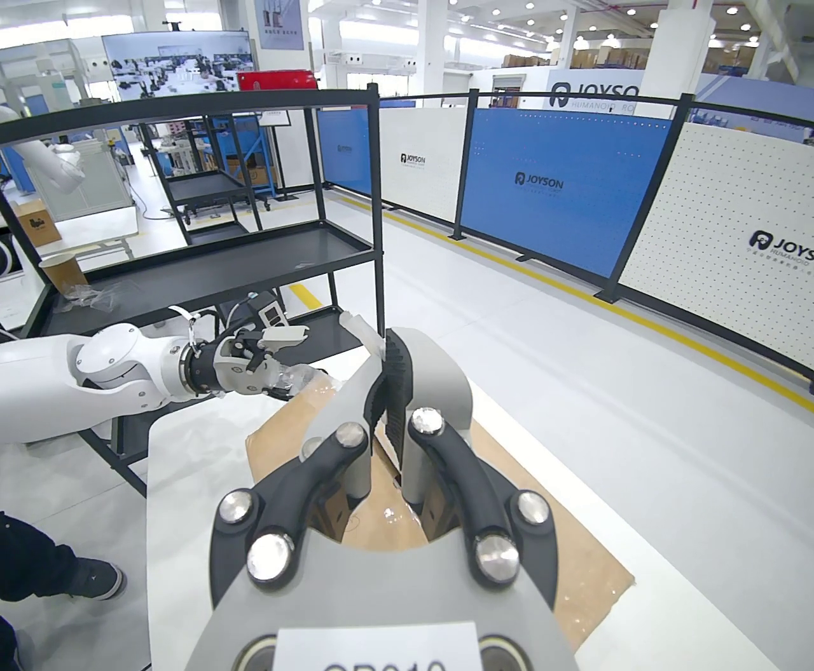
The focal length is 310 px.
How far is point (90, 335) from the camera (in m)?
0.567
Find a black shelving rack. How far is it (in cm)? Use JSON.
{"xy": [216, 271], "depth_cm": 75.4}
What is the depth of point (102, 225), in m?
1.674
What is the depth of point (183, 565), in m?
0.384
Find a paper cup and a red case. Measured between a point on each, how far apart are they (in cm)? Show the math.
Paper cup: pixel (63, 271), depth ≈ 65.5 cm
Red case: pixel (267, 80), depth ≈ 55.1 cm
Offset in the image plane ≈ 60.2 cm
Depth offset = 65.5 - 55.1 = 10.4 cm
Distance = √(offset in the image plane² + depth offset²) = √(60.2² + 10.4²) = 61.1 cm
